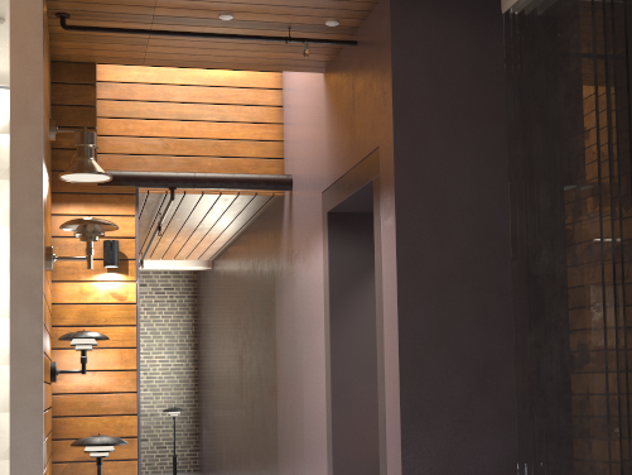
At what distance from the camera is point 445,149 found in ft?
18.6

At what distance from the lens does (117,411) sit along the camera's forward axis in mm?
6695

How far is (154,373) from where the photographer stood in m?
14.5

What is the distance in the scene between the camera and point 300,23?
623cm

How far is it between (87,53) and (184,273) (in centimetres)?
817

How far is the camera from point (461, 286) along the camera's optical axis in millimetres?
5580

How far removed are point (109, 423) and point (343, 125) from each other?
7.41 feet

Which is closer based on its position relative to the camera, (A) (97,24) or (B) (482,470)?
(B) (482,470)

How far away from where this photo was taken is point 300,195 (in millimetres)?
7924

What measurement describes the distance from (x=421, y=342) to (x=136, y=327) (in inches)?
81.3

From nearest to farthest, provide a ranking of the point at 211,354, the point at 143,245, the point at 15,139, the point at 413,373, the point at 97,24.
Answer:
the point at 15,139, the point at 413,373, the point at 97,24, the point at 143,245, the point at 211,354

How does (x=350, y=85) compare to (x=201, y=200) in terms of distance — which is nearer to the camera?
(x=350, y=85)

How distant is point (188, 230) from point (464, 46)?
5.01 m

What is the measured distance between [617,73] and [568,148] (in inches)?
14.5

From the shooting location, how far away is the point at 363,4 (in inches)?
234

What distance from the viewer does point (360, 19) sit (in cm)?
618

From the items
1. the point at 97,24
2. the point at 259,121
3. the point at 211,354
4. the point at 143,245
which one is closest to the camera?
the point at 97,24

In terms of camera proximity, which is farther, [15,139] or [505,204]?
[505,204]

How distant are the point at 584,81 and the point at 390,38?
131 centimetres

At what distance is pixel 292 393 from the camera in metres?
8.19

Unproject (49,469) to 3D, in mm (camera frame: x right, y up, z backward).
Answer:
(-1437, -1251, -6026)

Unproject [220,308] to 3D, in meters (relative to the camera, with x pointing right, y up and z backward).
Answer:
(-1.06, -0.79, -12.36)

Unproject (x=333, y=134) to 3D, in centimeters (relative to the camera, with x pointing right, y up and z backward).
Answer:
(11, 63, -692)
